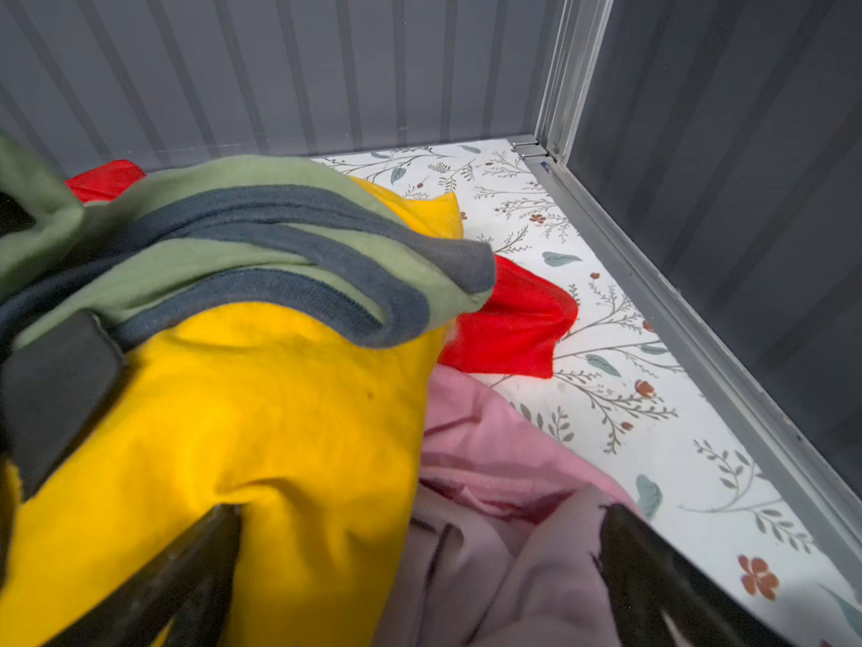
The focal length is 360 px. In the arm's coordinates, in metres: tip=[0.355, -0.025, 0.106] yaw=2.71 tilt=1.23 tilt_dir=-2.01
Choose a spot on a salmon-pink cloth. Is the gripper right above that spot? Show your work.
Salmon-pink cloth: pixel (495, 463)
Where the gripper would land: (415, 563)
Gap right in the image ≈ 0.038 m
Gap up in the image ≈ 0.043 m
Image right, in the arm's axes = (cos(yaw), sin(yaw)) = (cos(2.71), sin(2.71)) = (-0.908, 0.418)
Image up, in the arm's axes = (-sin(yaw), cos(yaw)) = (-0.418, -0.908)
Move = gap right × image right + gap up × image up = 0.038 × (-0.908, 0.418) + 0.043 × (-0.418, -0.908) = (-0.052, -0.023) m
Goal = tip + move = (0.355, -0.025) + (-0.052, -0.023) = (0.303, -0.048) m
Length of the move = √((-0.052)² + (-0.023)²) = 0.057 m
Lined up (within 0.02 m)? 0.057 ≥ 0.02, so no
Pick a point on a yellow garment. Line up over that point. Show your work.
Yellow garment: pixel (276, 419)
Where the gripper would land: (415, 563)
Gap right in the image ≈ -0.037 m
Gap up in the image ≈ 0.018 m
Image right, in the arm's axes = (cos(yaw), sin(yaw)) = (cos(2.71), sin(2.71)) = (-0.908, 0.418)
Image up, in the arm's axes = (-sin(yaw), cos(yaw)) = (-0.418, -0.908)
Move = gap right × image right + gap up × image up = -0.037 × (-0.908, 0.418) + 0.018 × (-0.418, -0.908) = (0.026, -0.032) m
Goal = tip + move = (0.355, -0.025) + (0.026, -0.032) = (0.381, -0.057) m
Length of the move = √(0.026² + (-0.032)²) = 0.041 m
Lined up before moving (within 0.02 m)? 0.041 ≥ 0.02, so no
